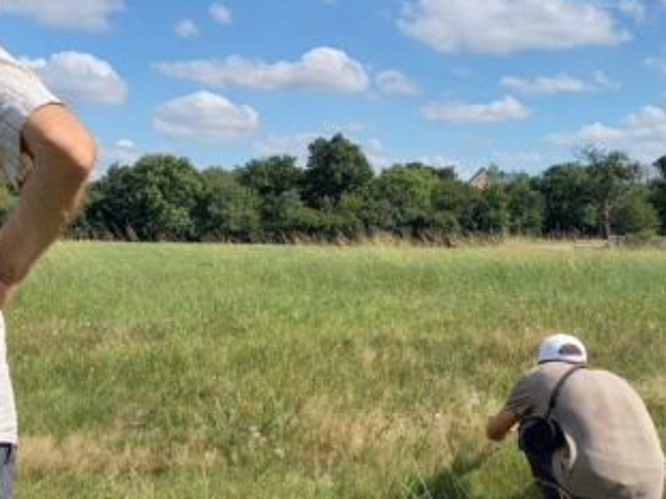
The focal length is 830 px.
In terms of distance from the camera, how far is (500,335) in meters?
8.62

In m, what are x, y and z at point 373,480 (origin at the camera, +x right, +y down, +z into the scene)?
(0.23, 1.29, 4.58)

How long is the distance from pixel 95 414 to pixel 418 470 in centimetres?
266

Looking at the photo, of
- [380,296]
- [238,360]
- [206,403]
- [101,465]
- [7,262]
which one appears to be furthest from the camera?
[380,296]

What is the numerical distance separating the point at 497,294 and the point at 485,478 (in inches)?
310

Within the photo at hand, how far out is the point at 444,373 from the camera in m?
7.16

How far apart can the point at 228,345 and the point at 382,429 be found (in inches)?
113

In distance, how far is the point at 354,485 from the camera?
4526mm

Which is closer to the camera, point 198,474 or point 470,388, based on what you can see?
point 198,474

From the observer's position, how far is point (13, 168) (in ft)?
5.22

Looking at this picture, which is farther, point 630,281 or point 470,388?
point 630,281

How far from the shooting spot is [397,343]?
827 centimetres

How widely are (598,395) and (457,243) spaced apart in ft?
53.1

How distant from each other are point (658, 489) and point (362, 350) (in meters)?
4.17

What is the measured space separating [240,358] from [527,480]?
334 cm

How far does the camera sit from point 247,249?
25.8 meters

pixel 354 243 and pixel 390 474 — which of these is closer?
pixel 390 474

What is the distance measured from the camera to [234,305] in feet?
36.2

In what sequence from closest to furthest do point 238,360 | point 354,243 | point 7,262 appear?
1. point 7,262
2. point 238,360
3. point 354,243

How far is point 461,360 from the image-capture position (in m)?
7.65

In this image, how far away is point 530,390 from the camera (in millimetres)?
4227

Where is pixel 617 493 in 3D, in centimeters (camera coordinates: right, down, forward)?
(129, 111, 374)

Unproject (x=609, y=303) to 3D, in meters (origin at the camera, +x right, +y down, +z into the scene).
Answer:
(3.67, 0.72, 11.02)
